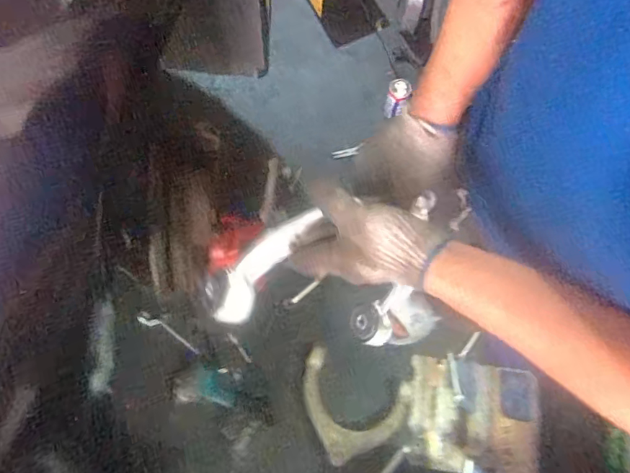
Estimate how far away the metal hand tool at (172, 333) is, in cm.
138.1
